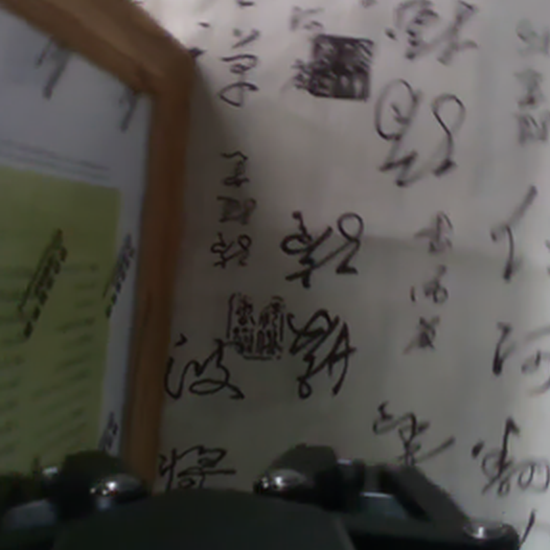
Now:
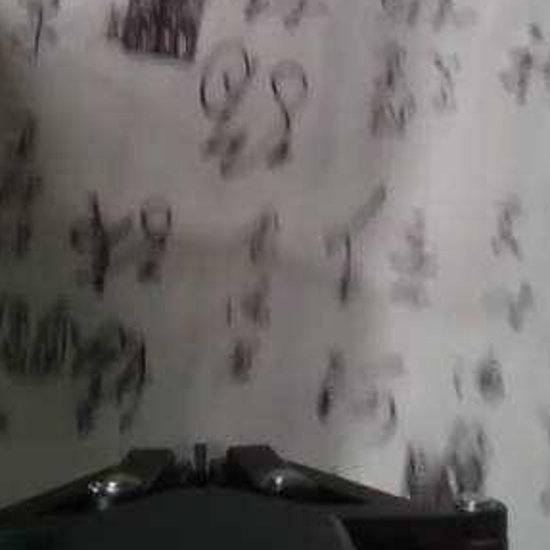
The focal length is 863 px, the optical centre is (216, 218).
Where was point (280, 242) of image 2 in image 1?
[453, 236]
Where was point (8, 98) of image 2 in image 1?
[224, 139]
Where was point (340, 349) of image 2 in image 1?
[508, 319]
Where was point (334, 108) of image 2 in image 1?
[485, 125]
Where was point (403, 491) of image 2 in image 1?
out of view
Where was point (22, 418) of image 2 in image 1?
[255, 391]
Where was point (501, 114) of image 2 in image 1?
out of view
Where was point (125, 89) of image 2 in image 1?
[315, 124]
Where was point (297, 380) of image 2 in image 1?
[473, 346]
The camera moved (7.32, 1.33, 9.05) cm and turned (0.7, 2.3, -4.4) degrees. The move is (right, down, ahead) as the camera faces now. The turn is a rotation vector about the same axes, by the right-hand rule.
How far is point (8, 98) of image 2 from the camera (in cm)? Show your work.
Same point in image 1: (224, 139)
Lens distortion: small
Without the rotation = (224, 139) rotated by (-0.7, -2.3, 4.4) degrees = (195, 149)
Disparity in x = 195 − 8 = 187 px
Pixels from centre = 195 − 216 = -21 px
Depth = (focal length × move right − pixels from centre × move ahead) / disparity = (863 × 7.32 − (-21) × 9.05) / 187 = (6317.16 − (-190.05)) / 187 = 6507.21 / 187 = 34.8 cm
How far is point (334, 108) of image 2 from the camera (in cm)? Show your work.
Same point in image 1: (485, 125)
Lens distortion: small
Without the rotation = (485, 125) rotated by (-0.7, -2.3, 4.4) degrees = (453, 156)
Disparity in x = 453 − 334 = 119 px
Pixels from centre = 453 − 216 = 237 px
Depth = (focal length × move right − pixels from centre × move ahead) / disparity = (863 × 7.32 − 237 × 9.05) / 119 = (6317.16 − 2144.85) / 119 = 4172.31 / 119 = 35.1 cm
